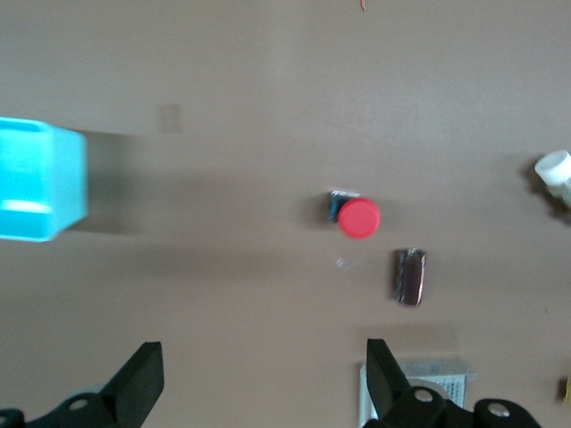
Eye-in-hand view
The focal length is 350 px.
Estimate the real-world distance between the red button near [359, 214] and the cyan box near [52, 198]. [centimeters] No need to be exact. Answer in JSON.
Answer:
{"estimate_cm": 28}
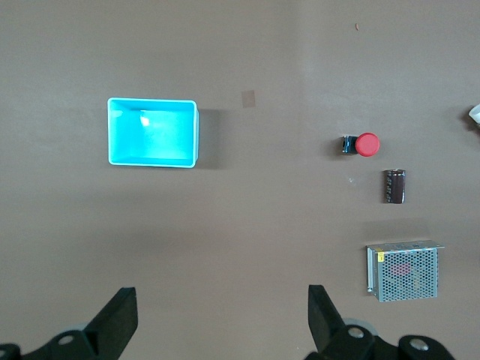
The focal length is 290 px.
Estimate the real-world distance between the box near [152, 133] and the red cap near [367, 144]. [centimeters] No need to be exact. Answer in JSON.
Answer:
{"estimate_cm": 38}
